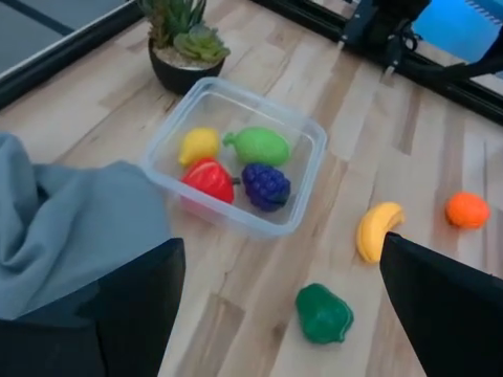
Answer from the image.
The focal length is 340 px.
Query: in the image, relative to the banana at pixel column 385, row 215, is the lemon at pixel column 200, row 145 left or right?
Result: left
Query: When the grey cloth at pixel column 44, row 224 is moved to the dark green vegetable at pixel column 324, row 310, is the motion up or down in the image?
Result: down
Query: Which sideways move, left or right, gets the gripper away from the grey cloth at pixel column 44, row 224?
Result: right
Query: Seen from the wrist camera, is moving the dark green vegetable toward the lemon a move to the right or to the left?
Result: left
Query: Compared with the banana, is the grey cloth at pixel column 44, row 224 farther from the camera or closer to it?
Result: closer
